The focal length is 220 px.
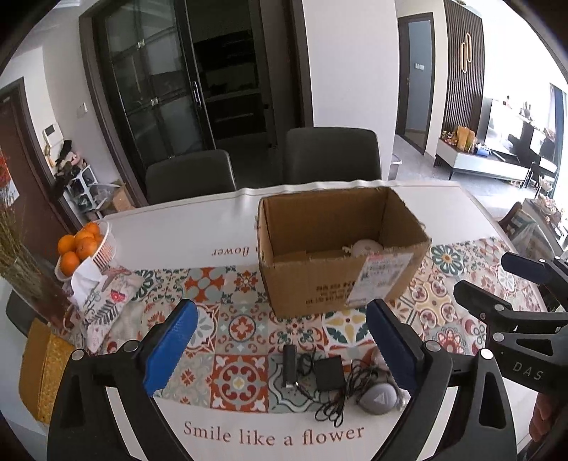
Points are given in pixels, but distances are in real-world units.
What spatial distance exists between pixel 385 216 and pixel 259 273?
10.79 inches

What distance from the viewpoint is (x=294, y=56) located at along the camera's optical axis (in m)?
0.989

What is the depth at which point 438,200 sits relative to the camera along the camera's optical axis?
21.65 inches

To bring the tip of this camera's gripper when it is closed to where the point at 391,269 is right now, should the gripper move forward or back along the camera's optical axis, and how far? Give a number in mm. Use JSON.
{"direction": "forward", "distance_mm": 141}

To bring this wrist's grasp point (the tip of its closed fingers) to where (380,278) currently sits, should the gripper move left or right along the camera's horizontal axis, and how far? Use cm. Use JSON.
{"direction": "right", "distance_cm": 13.9}

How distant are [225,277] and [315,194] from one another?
0.247 metres

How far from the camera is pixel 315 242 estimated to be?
43.3 centimetres

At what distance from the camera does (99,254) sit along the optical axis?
448 millimetres

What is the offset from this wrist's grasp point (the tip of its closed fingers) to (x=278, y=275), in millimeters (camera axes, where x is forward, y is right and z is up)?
(139, -4, -8)

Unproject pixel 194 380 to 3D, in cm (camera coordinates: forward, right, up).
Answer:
(29.1, -14.7, -23.5)

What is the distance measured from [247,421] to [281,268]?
24.4cm

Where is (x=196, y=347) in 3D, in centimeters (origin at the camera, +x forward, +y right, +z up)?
(33.5, -15.2, -19.0)

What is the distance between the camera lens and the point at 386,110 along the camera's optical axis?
1.162 meters

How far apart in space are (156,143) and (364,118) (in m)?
1.559

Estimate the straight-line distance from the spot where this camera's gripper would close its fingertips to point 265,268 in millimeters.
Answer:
131

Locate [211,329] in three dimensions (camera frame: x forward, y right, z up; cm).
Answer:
(36.1, -12.9, -16.1)

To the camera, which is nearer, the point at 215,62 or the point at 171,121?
the point at 171,121

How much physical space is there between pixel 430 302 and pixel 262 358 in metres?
0.327

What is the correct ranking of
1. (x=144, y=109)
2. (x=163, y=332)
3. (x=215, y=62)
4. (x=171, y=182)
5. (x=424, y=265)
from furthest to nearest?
(x=215, y=62)
(x=144, y=109)
(x=171, y=182)
(x=424, y=265)
(x=163, y=332)

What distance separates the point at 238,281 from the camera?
1.421 ft

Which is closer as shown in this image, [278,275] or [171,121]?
[278,275]

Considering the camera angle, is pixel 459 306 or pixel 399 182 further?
pixel 399 182

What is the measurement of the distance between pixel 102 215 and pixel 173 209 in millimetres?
1509

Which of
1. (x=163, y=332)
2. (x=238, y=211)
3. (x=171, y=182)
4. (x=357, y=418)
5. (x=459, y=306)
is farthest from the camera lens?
(x=171, y=182)

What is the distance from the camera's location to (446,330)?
29.3 centimetres

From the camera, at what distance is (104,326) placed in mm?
329

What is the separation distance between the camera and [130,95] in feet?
3.463
